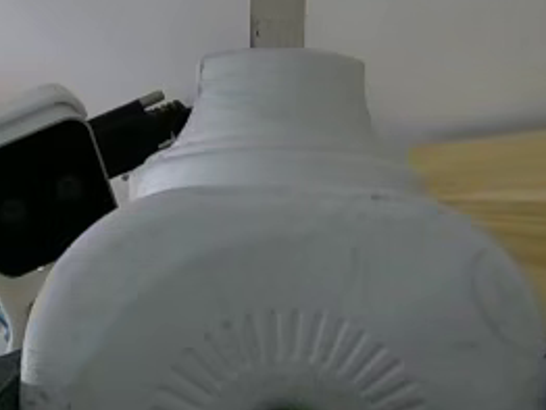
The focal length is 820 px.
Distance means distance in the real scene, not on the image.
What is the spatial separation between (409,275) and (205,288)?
0.068 feet

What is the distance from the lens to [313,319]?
0.273 feet

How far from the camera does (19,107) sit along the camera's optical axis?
9.27 inches

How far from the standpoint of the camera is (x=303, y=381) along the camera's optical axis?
0.082 metres

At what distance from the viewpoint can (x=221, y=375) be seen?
3.23 inches

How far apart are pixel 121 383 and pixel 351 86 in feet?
0.161

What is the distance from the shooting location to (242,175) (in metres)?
0.091

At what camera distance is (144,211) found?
0.279ft

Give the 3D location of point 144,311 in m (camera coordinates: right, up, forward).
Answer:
(-0.013, -0.011, 0.082)

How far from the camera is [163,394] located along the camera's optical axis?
8.1 cm

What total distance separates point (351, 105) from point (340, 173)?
0.65 inches

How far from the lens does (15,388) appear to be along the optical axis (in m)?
0.084

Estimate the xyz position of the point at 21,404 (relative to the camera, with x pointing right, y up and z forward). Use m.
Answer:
(-0.026, -0.021, 0.082)

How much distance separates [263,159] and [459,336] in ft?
0.093

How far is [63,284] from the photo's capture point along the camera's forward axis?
84mm

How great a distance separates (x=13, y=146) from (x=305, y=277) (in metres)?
0.170

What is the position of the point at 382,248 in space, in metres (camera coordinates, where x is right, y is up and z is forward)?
(0.011, -0.005, 0.085)
